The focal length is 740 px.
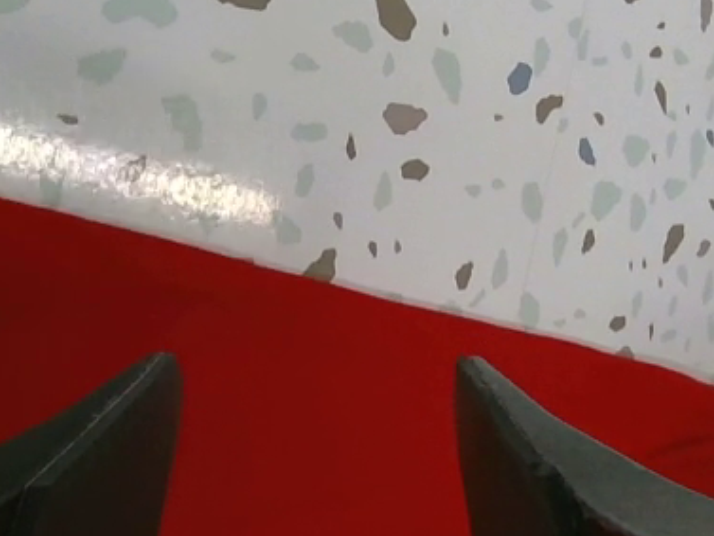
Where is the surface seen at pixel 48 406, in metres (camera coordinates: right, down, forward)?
(-0.089, 0.040, 0.214)

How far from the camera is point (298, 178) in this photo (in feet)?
0.837

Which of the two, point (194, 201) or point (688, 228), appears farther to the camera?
point (688, 228)

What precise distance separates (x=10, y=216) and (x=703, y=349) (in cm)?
38.2

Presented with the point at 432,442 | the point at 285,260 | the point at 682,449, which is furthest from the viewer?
the point at 682,449

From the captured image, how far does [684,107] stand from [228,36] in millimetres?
264

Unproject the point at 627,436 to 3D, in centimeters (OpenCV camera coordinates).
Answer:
(13.8, 8.6, 37.9)

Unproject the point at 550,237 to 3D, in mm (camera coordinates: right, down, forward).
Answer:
(88, -14, 338)

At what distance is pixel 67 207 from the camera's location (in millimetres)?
211

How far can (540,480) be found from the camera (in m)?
0.086

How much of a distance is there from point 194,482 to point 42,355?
0.067 m

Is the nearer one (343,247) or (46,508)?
(46,508)

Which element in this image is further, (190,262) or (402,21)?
(402,21)

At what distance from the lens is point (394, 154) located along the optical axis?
27.8 centimetres

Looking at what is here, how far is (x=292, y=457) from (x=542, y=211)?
0.156 m

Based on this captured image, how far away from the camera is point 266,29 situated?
240 millimetres

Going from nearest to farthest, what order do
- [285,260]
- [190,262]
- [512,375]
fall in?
[190,262], [285,260], [512,375]

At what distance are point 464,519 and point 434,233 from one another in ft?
0.411

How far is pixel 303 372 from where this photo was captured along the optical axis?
26.4 centimetres

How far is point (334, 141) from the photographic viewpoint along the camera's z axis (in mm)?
261

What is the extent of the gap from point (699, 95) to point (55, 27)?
331 mm

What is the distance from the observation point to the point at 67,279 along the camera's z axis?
0.693 feet

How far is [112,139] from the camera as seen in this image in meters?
0.216
